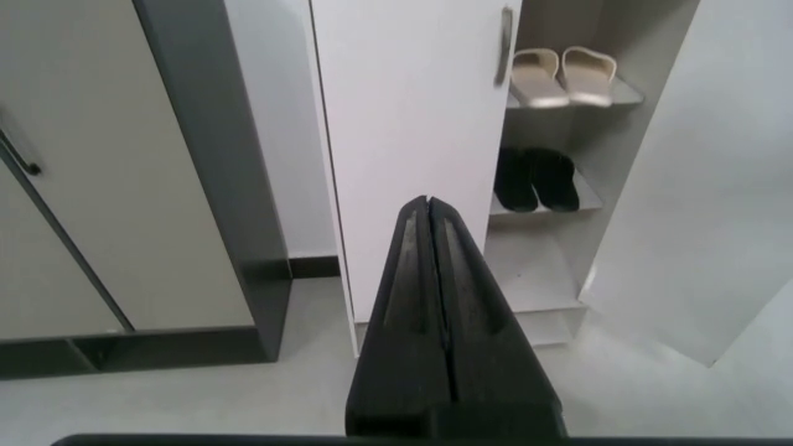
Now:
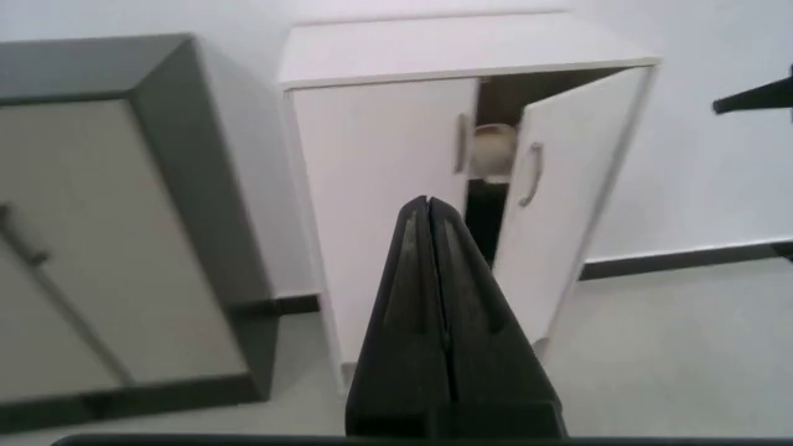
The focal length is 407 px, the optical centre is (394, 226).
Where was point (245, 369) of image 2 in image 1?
[253, 323]
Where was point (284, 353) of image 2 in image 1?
[297, 316]
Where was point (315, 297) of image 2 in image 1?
[334, 260]
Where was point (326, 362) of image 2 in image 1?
[341, 326]
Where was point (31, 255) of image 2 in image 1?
[25, 164]
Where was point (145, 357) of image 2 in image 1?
[147, 301]
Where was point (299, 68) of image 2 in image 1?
out of view
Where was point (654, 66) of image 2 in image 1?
out of view
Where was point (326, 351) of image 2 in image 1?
[342, 314]
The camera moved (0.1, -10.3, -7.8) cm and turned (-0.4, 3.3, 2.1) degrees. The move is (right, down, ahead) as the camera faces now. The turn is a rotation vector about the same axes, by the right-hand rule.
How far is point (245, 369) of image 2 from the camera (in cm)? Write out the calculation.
Match in image 1: (253, 323)
Lens distortion: small
Corrected for the turn = (253, 323) rotated by (0.4, -3.3, -2.1) degrees = (230, 328)
Parallax in y = 328 − 369 = -41 px
Pixels from centre = 328 − 226 = 102 px
Depth = (focal length × move down − pixels from centre × move ahead) / parallax = (407 × (-10.3) − 102 × (-7.8)) / (-41) = (-4192.1 − (-795.6)) / (-41) = -3396.5 / (-41) = 82.8 cm
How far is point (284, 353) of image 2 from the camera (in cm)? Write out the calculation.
Match in image 1: (297, 316)
Lens distortion: small
Corrected for the turn = (297, 316) rotated by (0.4, -3.3, -2.1) degrees = (275, 318)
Parallax in y = 318 − 353 = -35 px
Pixels from centre = 318 − 226 = 92 px
Depth = (focal length × move down − pixels from centre × move ahead) / parallax = (407 × (-10.3) − 92 × (-7.8)) / (-35) = (-4192.1 − (-717.6)) / (-35) = -3474.5 / (-35) = 99.3 cm
